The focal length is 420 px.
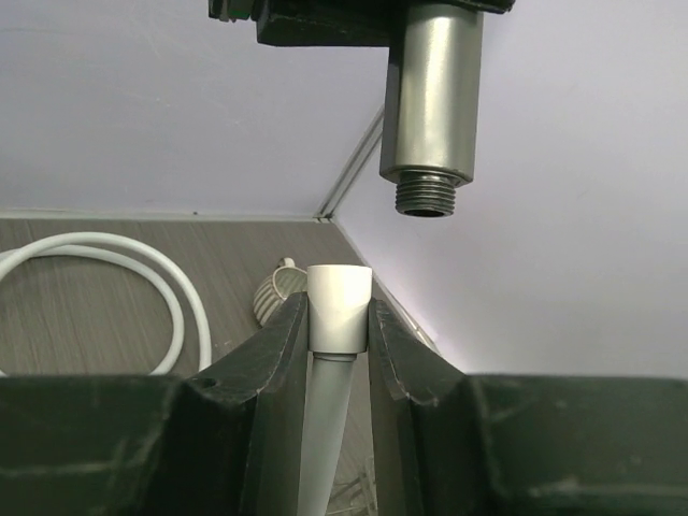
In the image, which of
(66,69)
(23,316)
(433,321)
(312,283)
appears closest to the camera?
(312,283)

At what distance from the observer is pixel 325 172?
0.907 metres

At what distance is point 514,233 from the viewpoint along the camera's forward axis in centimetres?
70.8

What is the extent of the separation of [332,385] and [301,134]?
28.22 inches

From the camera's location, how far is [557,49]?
0.641 m

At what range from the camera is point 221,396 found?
0.212ft

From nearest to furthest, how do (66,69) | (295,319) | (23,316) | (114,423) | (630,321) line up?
(114,423) < (295,319) < (23,316) < (66,69) < (630,321)

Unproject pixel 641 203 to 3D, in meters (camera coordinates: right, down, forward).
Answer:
(0.409, -0.075, 0.577)

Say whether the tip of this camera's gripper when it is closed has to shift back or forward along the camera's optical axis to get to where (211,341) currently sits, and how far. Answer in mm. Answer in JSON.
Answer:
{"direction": "forward", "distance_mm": 399}

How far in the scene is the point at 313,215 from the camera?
986 mm

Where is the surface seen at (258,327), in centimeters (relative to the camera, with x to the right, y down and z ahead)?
(-12.9, 10.4, 62.6)

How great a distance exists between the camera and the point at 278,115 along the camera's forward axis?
736 millimetres

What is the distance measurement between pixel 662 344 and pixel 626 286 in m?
0.088

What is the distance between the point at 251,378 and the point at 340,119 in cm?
79.6

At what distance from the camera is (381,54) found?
752 mm

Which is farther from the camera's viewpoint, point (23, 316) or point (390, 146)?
point (23, 316)

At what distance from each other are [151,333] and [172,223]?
0.734 ft

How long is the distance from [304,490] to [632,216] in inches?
24.56

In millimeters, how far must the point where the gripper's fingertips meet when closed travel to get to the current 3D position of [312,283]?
15

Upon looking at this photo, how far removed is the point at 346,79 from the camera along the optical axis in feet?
2.473

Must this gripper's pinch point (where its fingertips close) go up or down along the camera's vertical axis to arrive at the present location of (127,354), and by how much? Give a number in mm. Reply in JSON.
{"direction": "down", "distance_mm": 96}

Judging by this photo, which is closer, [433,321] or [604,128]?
[604,128]

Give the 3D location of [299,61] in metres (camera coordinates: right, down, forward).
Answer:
(-0.075, -0.318, 0.680)

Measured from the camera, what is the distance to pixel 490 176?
2.401 feet

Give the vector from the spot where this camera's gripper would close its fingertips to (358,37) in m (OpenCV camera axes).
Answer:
(0.008, -0.099, 0.004)

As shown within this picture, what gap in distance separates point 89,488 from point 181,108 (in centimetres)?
69.1

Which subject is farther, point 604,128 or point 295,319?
point 604,128
